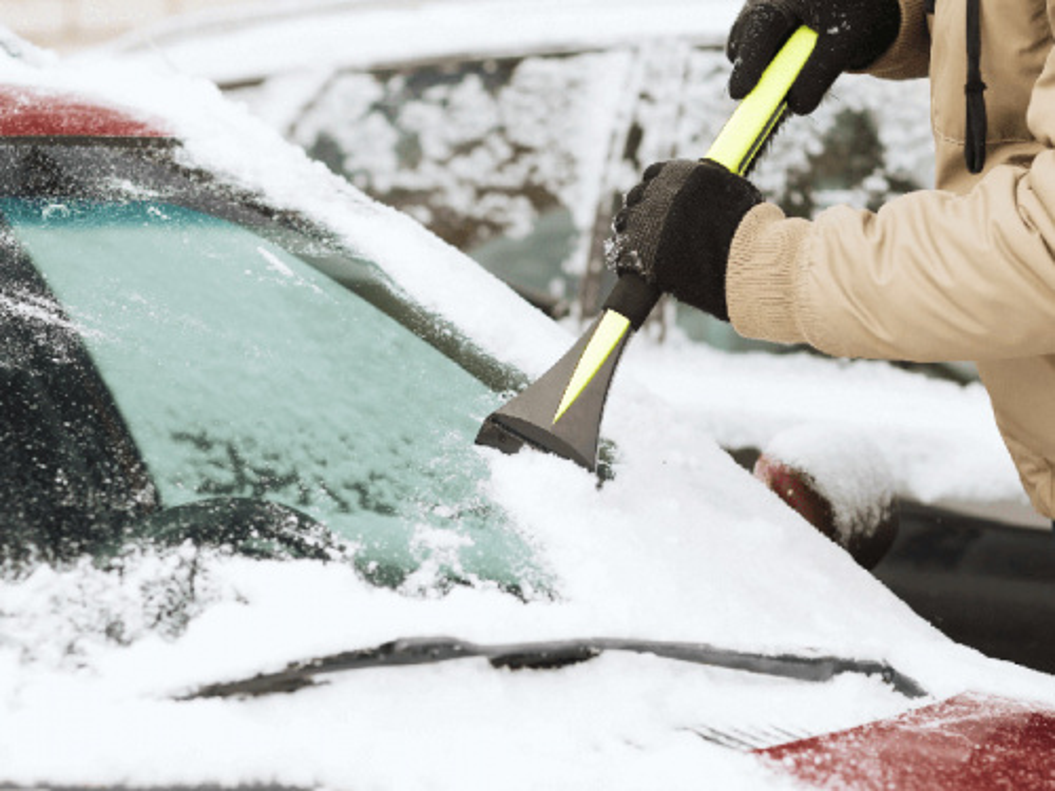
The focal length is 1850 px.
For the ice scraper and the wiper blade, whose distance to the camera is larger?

the ice scraper

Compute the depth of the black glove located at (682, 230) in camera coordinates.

137 cm

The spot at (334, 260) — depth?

152 cm

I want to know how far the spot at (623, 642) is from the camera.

120 cm

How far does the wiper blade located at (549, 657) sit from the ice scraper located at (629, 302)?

34 cm

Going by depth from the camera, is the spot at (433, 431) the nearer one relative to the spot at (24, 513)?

no

